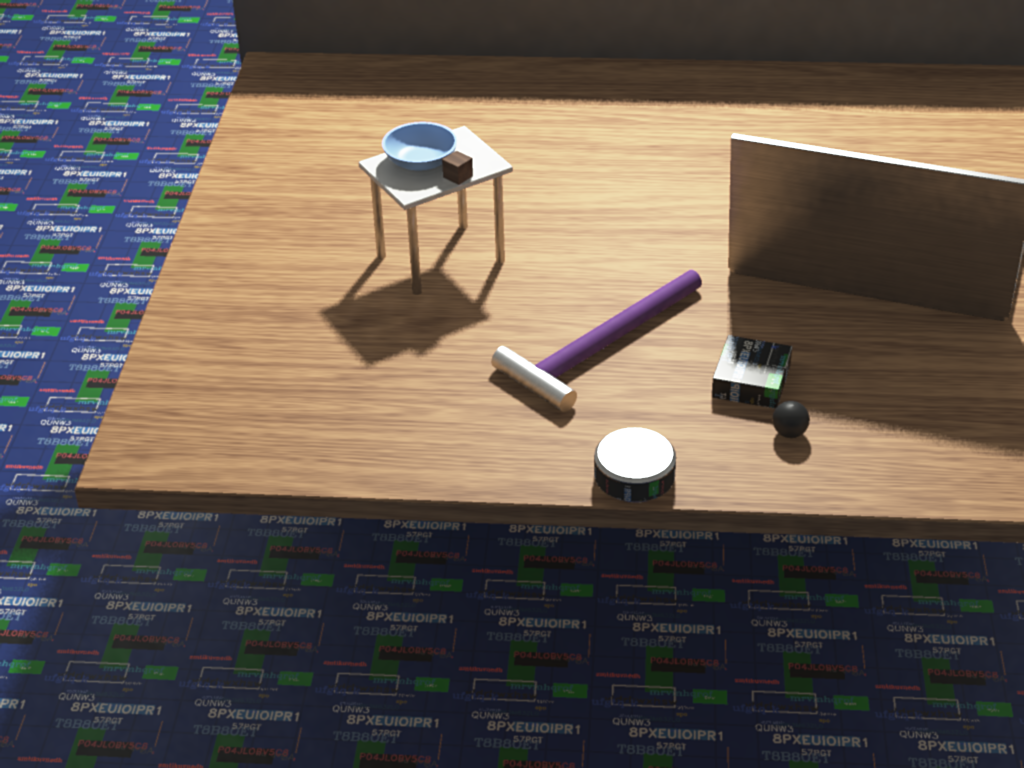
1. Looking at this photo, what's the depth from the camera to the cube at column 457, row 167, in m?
2.03
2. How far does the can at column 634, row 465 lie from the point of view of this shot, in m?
1.82
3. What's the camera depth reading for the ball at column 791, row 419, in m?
1.87
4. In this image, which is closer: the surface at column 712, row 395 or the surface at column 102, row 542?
surface at column 712, row 395
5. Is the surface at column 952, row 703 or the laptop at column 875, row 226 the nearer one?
laptop at column 875, row 226
